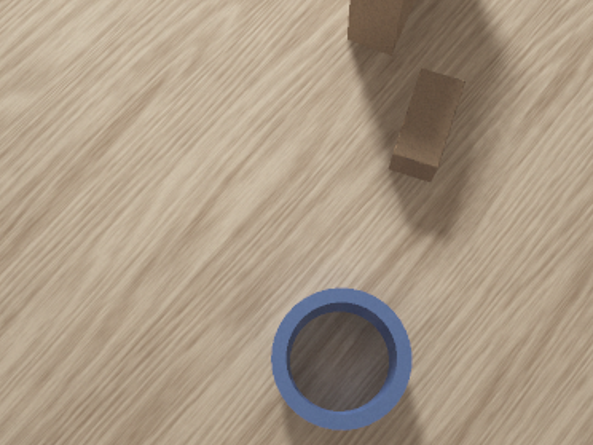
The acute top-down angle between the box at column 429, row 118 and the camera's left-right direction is 71°.
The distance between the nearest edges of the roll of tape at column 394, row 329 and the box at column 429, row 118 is 112 mm.
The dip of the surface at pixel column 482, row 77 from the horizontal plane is 0°.
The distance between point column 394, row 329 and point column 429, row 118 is 170 mm.
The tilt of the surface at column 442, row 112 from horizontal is 0°.
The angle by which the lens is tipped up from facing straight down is 17°.
